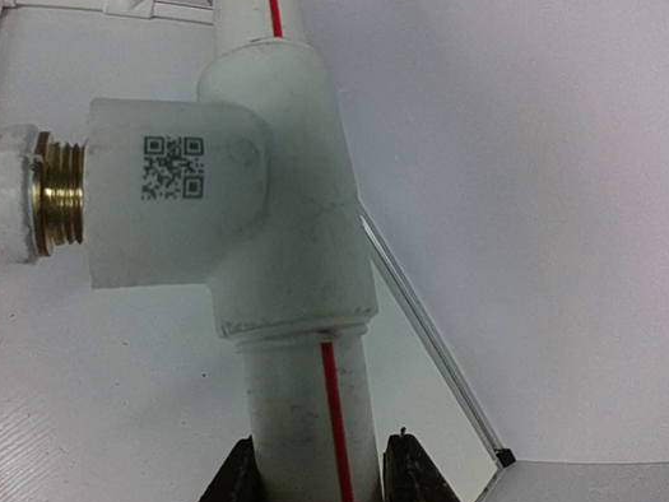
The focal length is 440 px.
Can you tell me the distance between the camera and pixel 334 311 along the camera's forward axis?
7.6 centimetres

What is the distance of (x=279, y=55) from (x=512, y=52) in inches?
15.16

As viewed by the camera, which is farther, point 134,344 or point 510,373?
point 510,373

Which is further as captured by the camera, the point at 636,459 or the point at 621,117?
the point at 636,459

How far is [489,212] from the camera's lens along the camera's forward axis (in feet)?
1.624

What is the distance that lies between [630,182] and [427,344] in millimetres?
366

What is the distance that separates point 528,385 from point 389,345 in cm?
21.3

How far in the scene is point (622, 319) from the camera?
1.388 ft

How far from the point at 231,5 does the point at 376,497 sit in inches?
4.59

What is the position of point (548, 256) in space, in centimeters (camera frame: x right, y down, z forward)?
(24.5, 0.8, 46.2)

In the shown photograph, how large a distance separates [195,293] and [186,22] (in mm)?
392

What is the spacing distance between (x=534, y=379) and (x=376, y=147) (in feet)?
1.273

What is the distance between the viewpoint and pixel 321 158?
0.083 m

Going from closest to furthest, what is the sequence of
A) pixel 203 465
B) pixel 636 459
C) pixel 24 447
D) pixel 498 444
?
pixel 24 447
pixel 203 465
pixel 636 459
pixel 498 444

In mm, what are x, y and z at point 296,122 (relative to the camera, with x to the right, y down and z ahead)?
(-7, -25, 83)

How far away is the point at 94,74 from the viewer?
1.504 ft

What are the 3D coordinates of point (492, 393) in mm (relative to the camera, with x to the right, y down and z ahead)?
(243, 219, 624)

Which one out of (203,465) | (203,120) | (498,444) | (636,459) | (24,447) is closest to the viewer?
(203,120)

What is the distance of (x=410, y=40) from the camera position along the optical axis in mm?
455

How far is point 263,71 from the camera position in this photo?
0.085m

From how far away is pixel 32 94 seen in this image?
16.15 inches

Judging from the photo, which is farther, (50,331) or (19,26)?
(19,26)

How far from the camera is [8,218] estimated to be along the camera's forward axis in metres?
0.062
